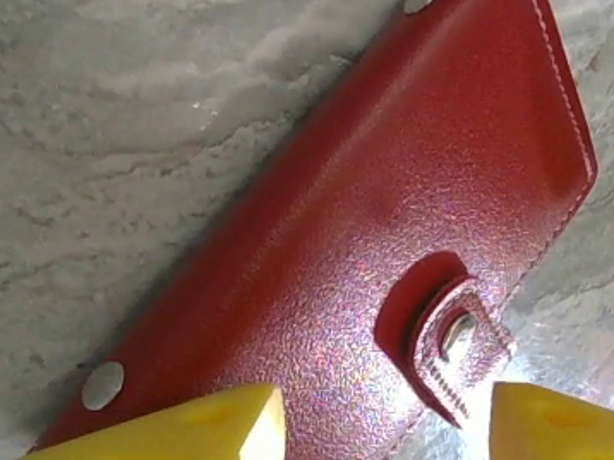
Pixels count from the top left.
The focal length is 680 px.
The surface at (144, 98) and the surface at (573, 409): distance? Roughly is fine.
around 3 in
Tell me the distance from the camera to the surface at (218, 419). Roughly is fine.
around 3 in
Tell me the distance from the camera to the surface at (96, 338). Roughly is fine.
around 4 in
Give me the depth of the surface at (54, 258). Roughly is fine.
around 4 in
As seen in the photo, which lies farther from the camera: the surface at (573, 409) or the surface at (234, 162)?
the surface at (234, 162)
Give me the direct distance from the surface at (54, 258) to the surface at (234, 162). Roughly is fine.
around 1 in
